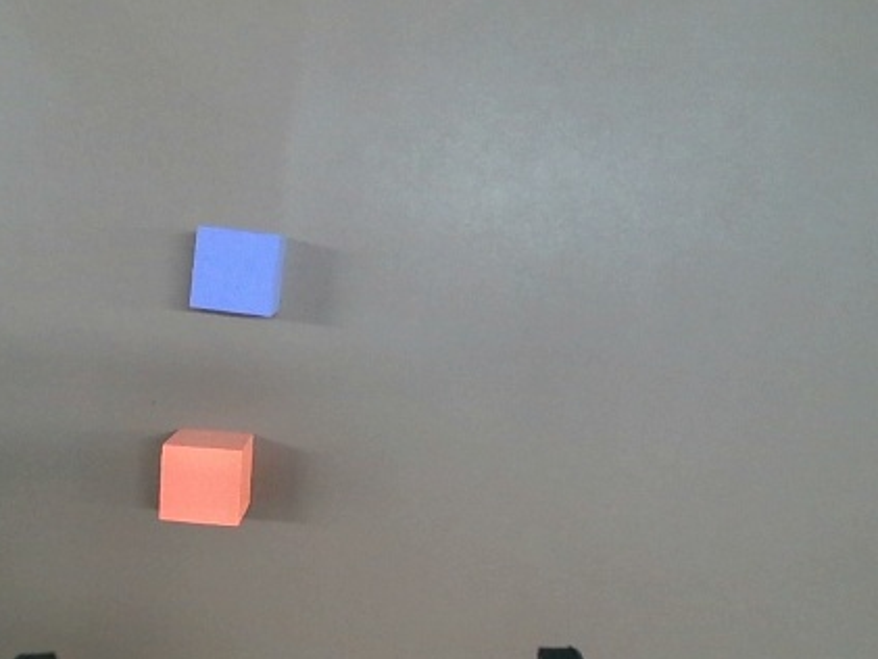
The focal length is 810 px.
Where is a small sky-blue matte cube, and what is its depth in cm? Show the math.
Pixel: (238, 263)
Endpoints: (194, 266), (279, 276)
Size in the image = sqrt((279 - 194)^2 + (276 - 266)^2) = 86 px
Real size: about 6.3 cm
Depth = focal length * real size / size in the image = 810 * 6.3 / 86 = 59.3 cm
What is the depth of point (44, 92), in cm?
63.7
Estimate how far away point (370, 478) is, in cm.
67.8
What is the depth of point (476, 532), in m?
0.683
